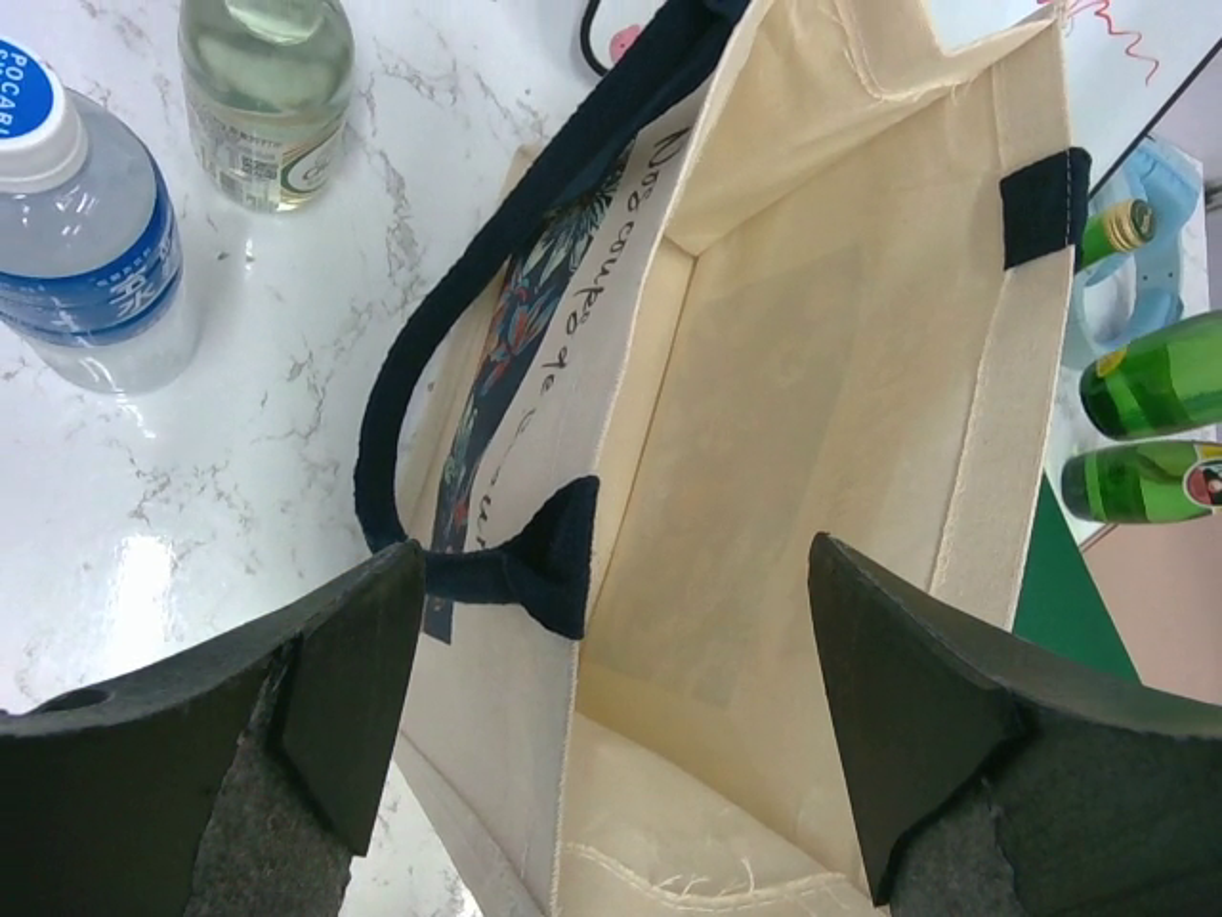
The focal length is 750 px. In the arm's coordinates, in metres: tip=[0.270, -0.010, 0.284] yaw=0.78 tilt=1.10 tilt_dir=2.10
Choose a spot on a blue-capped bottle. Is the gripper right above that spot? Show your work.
Blue-capped bottle: pixel (90, 256)
Going straight down, the gripper lands at: (582, 557)
Error right in the picture ≈ -0.113 m
Error up in the picture ≈ 0.086 m
Picture right, in the arm's axes = (cos(yaw), sin(yaw)) = (cos(0.78), sin(0.78)) = (0.711, 0.703)
Picture up, in the arm's axes = (-sin(yaw), cos(yaw)) = (-0.703, 0.711)
Move = error right * picture right + error up * picture up = -0.113 * (0.711, 0.703) + 0.086 * (-0.703, 0.711) = (-0.141, -0.018) m
Target = tip + move = (0.270, -0.010) + (-0.141, -0.018) = (0.129, -0.028) m
Distance to move = sqrt((-0.141)^2 + (-0.018)^2) = 0.142 m
Lined up (within 0.02 m)? 0.142 >= 0.02, so no
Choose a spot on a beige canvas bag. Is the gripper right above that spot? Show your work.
Beige canvas bag: pixel (799, 342)
Going straight down, the gripper lands at: (582, 557)
Error right in the picture ≈ 0.176 m
Error up in the picture ≈ 0.114 m
Picture right, in the arm's axes = (cos(yaw), sin(yaw)) = (cos(0.78), sin(0.78)) = (0.711, 0.703)
Picture up, in the arm's axes = (-sin(yaw), cos(yaw)) = (-0.703, 0.711)
Move = error right * picture right + error up * picture up = 0.176 * (0.711, 0.703) + 0.114 * (-0.703, 0.711) = (0.045, 0.205) m
Target = tip + move = (0.270, -0.010) + (0.045, 0.205) = (0.315, 0.195) m
Distance to move = sqrt(0.045^2 + 0.205^2) = 0.210 m
Lined up (within 0.02 m)? 0.210 >= 0.02, so no
